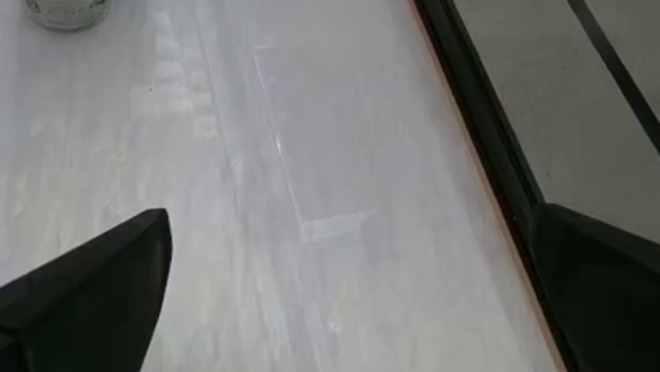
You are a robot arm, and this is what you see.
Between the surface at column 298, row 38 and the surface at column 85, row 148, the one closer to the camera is the surface at column 85, row 148.
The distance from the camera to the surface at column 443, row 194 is 13.3 inches.
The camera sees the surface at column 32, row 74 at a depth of 11.9 inches.
